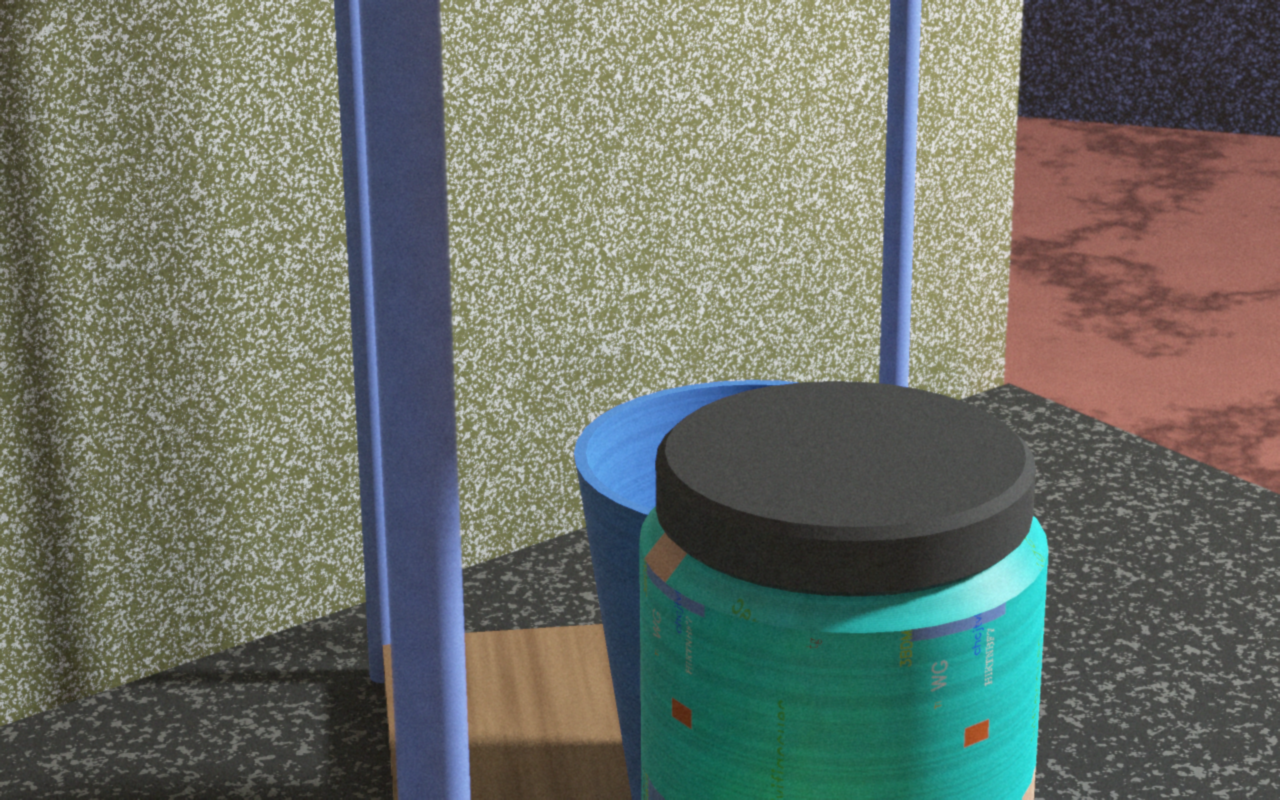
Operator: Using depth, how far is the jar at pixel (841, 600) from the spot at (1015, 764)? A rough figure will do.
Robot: 6 centimetres
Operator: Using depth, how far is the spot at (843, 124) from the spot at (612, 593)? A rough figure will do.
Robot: 32 centimetres
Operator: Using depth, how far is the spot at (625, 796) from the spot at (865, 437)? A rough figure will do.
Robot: 19 centimetres
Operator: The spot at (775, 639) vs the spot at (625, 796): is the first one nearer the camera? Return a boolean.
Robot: True
